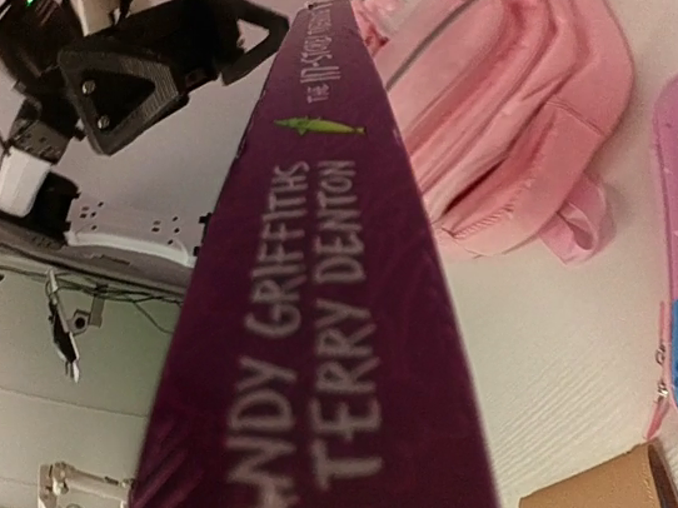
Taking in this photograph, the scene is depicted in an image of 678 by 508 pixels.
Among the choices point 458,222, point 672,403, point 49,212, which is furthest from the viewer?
point 49,212

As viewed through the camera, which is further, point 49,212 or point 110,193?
point 110,193

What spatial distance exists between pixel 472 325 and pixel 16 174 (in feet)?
1.544

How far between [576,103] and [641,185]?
2.96 inches

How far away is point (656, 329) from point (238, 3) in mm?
327

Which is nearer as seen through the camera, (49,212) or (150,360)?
(49,212)

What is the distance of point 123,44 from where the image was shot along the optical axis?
17.3cm

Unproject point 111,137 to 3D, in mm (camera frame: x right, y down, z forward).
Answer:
(-120, -62, 202)

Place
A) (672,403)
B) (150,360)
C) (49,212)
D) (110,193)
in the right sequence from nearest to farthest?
(672,403) < (49,212) < (110,193) < (150,360)

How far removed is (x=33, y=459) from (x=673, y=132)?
2.710m

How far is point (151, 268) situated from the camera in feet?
2.696

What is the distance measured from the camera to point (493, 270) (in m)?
0.356

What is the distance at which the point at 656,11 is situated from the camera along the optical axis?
0.814 feet

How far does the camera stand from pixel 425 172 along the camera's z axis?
328mm

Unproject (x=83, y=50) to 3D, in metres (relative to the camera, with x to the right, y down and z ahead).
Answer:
(-0.125, -0.099, 0.169)

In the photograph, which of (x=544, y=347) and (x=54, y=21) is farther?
(x=544, y=347)

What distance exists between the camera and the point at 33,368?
4.653 feet

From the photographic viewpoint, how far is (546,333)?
11.61 inches

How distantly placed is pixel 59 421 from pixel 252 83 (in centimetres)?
184.4

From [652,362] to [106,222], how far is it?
0.598 metres

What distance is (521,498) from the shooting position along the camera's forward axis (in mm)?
259

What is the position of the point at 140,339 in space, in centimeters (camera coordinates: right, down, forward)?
(-74.5, 32.0, 148.3)

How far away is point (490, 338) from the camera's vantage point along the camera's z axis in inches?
13.33
